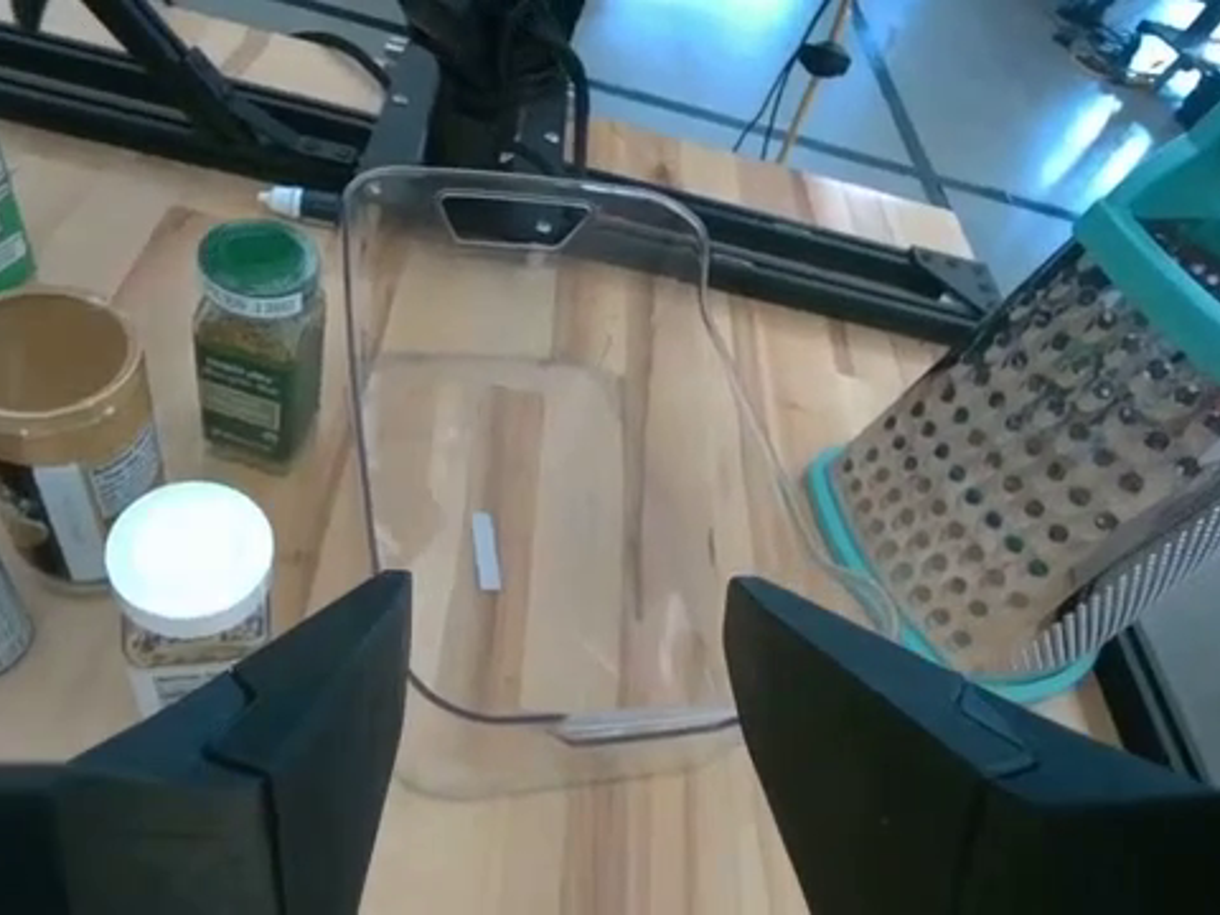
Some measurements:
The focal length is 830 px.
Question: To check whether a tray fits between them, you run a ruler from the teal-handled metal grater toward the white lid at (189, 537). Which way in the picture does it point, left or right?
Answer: left

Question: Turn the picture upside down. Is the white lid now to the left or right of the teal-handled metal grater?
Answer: right

